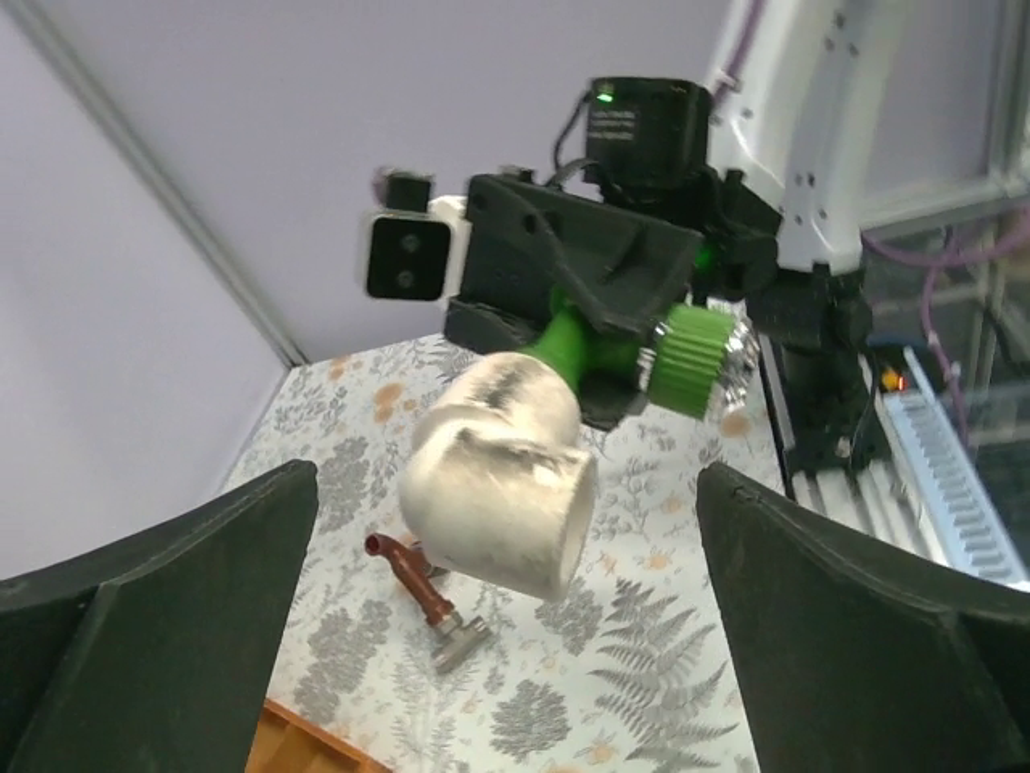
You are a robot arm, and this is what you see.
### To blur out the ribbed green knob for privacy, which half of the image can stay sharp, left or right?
left

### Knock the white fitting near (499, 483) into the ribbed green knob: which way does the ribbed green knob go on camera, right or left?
right

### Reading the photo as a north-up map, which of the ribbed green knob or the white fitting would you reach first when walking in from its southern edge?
the white fitting

